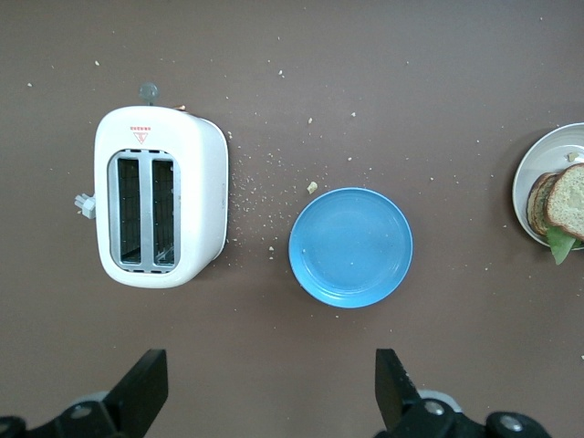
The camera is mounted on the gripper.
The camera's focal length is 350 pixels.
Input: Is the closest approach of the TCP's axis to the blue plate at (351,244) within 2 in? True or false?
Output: false
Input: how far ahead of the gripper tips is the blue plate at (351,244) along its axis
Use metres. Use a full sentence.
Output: Measured along the approach axis, the fingertips are short of the blue plate at (351,244) by 0.417 m.
